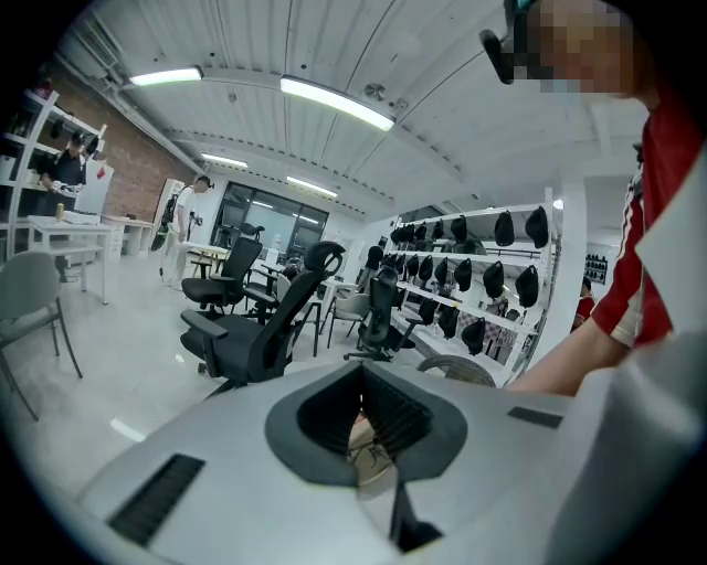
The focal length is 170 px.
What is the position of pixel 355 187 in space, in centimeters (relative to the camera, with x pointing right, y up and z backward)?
(-3.9, 207.3, -343.7)

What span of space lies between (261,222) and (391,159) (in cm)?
370.3

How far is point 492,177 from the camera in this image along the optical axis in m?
1.662

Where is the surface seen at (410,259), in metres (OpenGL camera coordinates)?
(0.635, 0.237, -1.921)

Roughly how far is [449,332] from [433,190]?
8.529 feet

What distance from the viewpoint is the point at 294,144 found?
7.996 ft

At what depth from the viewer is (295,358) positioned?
1562mm

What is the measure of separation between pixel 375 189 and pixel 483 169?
2.284 metres

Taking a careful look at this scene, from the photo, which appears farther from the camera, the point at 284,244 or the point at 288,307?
the point at 284,244

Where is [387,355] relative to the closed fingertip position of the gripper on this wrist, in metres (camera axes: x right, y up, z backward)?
(0.363, -0.882, -1.812)

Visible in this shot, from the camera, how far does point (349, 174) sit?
10.461 ft

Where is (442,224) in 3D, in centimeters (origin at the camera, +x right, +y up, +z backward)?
(89.6, 58.1, -159.4)

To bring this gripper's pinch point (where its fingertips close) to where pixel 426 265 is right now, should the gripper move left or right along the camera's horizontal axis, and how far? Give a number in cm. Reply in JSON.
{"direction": "right", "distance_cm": 71.4}

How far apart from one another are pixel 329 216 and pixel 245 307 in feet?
11.208

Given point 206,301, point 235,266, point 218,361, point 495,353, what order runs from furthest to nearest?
point 495,353
point 235,266
point 206,301
point 218,361

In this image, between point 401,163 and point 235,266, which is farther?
point 401,163

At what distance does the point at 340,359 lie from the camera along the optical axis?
180.5 centimetres

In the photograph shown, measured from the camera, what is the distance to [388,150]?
213.6cm

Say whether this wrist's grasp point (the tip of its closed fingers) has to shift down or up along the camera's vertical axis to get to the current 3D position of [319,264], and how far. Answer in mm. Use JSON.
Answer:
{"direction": "up", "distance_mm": 125}

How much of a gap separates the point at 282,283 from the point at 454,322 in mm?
1493

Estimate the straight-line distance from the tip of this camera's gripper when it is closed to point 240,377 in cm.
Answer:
89.1

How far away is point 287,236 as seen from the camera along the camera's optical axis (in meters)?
4.456

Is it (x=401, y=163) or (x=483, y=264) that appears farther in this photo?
(x=401, y=163)

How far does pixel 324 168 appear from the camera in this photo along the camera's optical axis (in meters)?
3.126

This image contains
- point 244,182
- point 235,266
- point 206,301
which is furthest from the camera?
point 244,182

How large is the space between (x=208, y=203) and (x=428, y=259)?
5558 millimetres

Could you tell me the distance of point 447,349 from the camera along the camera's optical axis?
4.271 feet
